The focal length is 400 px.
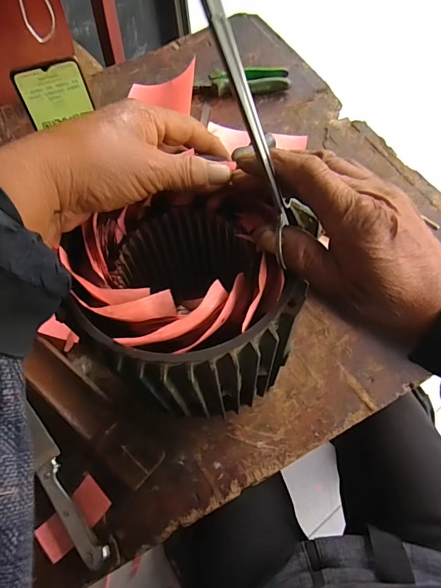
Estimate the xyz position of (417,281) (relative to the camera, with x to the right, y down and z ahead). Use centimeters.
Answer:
(11.5, -0.7, 23.1)

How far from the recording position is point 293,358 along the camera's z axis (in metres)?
0.475

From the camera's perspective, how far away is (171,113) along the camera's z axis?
0.283 m

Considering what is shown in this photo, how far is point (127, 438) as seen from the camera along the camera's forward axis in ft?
1.434

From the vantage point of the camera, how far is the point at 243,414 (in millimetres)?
453

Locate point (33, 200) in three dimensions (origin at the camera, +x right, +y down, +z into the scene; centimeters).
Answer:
(-10.0, -5.0, 21.1)

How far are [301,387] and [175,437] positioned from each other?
0.508ft

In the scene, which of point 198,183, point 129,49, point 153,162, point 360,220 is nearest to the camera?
point 360,220

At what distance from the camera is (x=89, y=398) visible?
1.490ft

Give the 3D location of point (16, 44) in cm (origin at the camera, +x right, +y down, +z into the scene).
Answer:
(-35.2, -43.1, 68.4)

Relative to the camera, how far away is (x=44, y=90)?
1.478 ft

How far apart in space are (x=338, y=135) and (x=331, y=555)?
1.892 ft

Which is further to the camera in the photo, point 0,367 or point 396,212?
point 396,212

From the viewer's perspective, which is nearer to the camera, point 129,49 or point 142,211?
point 142,211

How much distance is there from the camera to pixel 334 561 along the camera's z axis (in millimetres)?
424

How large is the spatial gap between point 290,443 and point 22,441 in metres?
0.309

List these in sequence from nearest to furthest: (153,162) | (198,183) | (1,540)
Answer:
(1,540)
(153,162)
(198,183)

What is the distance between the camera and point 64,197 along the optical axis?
225mm

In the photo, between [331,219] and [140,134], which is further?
[140,134]

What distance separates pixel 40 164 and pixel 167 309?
0.111 meters

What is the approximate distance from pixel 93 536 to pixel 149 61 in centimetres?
75.3

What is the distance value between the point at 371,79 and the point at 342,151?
6.706ft

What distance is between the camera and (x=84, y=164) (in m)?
0.224
